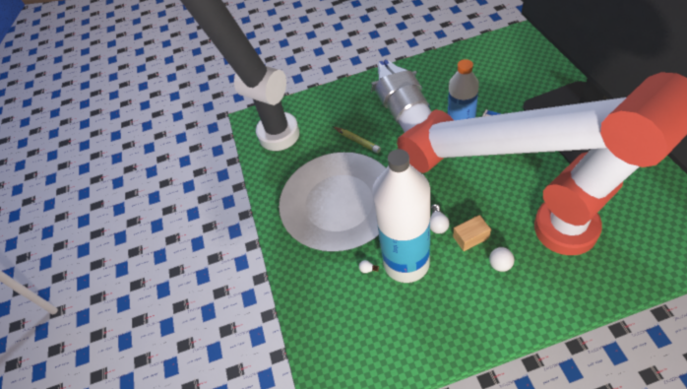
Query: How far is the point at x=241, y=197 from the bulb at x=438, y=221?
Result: 141.3 cm.
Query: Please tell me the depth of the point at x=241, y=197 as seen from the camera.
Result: 221.9 cm.
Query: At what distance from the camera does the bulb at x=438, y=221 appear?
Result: 95.3 cm.
